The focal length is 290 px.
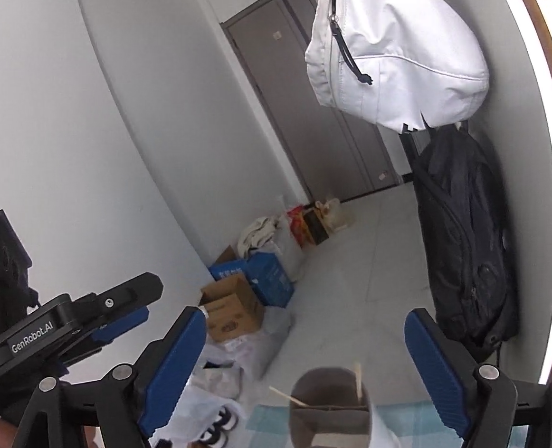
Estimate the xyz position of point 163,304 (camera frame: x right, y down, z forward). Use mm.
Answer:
(-510, 353, 1209)

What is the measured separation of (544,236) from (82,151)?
1.43 metres

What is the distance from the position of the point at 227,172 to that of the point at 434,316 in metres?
1.50

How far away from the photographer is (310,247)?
2.04 meters

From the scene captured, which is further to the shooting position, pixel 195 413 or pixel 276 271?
pixel 276 271

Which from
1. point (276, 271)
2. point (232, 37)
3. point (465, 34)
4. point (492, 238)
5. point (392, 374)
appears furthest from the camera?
point (232, 37)

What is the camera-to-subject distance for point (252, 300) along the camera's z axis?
1.31m

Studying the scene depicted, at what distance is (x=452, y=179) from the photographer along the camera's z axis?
1.178ft

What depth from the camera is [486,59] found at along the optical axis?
0.691ft

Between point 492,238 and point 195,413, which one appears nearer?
point 492,238

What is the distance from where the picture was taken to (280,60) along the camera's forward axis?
86.43 inches

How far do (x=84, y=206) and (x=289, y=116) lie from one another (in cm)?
187.5

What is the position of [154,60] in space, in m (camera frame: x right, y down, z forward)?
(-0.793, -1.026, 1.527)

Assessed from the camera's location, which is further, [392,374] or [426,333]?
[392,374]

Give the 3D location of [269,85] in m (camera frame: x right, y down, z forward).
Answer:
(-0.082, -1.199, 2.348)

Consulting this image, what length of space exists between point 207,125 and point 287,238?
926 mm

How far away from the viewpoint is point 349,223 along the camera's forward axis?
2.10 metres

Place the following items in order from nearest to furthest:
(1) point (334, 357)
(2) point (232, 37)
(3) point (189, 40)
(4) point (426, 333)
1. (4) point (426, 333)
2. (1) point (334, 357)
3. (3) point (189, 40)
4. (2) point (232, 37)

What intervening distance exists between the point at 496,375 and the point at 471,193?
1.203 ft

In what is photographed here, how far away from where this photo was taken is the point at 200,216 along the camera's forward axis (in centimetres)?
160.2

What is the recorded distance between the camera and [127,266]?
1.11 m

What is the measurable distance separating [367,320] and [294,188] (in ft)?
5.56

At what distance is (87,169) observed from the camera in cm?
105.0
